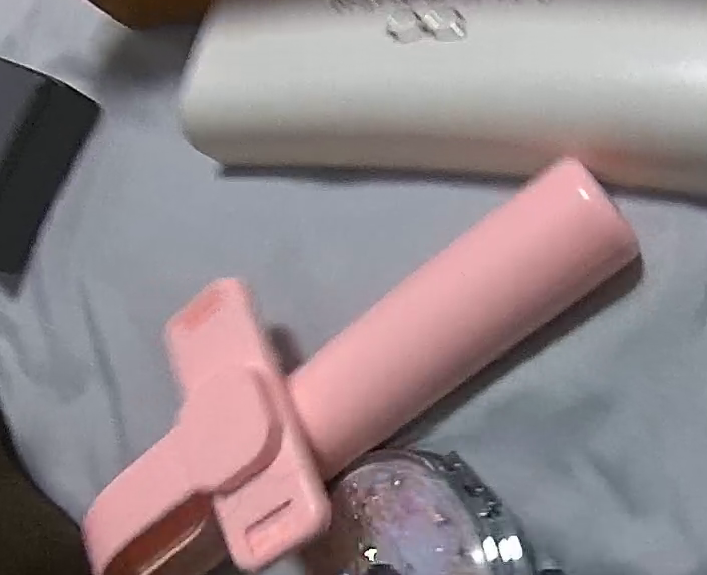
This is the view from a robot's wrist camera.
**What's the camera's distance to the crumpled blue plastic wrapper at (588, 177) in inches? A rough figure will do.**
Not in this picture.

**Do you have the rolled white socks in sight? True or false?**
False.

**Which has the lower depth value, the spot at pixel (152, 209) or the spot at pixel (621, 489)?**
The spot at pixel (621, 489).

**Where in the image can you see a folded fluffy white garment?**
Not in this picture.

